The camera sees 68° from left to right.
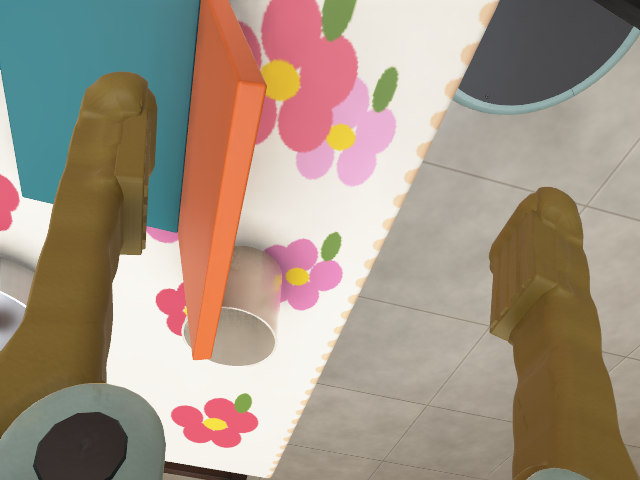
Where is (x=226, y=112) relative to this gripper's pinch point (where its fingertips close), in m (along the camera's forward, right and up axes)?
(0.099, -0.052, 0.045)

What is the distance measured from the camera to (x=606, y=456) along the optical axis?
7.4cm

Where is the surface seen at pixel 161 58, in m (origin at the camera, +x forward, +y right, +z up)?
(0.337, -0.113, 0.130)

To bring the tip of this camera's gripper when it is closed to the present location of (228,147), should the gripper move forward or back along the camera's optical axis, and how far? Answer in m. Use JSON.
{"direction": "forward", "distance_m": 0.098}

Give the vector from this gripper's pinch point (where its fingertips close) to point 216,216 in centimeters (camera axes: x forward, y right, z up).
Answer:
(12.6, -6.3, -0.5)

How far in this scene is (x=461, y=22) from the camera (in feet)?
1.115

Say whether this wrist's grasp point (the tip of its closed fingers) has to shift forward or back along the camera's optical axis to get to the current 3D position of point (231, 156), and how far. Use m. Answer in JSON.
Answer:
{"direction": "forward", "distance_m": 0.101}

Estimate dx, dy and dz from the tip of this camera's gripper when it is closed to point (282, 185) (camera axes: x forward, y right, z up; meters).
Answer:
(0.303, -0.040, 0.032)

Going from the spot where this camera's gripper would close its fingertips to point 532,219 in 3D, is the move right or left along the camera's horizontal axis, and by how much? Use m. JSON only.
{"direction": "right", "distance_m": 0.050}

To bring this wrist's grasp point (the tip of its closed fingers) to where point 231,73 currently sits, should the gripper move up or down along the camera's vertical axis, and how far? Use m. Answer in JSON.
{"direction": "up", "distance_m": 0.060}

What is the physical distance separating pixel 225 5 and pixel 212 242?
0.142m

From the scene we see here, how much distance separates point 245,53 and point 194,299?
17.8 cm

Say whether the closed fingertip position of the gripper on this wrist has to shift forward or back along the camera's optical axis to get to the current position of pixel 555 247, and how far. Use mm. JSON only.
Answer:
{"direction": "back", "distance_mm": 19}

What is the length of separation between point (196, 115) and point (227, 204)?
4.13 inches

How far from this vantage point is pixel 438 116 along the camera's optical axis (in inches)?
15.24

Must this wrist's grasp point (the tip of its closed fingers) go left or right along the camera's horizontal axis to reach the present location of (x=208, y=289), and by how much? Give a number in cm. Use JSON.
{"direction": "left", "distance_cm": 7.6}

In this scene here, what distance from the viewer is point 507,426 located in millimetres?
2100

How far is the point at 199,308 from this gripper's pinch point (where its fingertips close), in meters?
0.211

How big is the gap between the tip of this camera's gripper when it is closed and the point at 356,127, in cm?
27.4

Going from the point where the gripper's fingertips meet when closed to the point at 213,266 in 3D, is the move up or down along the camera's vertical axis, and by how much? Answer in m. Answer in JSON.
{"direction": "down", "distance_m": 0.034}
